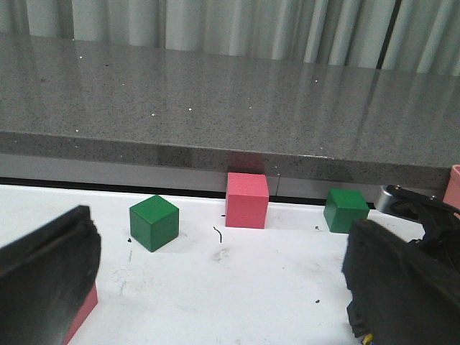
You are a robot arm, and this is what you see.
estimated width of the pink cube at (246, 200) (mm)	59
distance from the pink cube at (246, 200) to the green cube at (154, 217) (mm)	131
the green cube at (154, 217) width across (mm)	72
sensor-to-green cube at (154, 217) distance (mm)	456
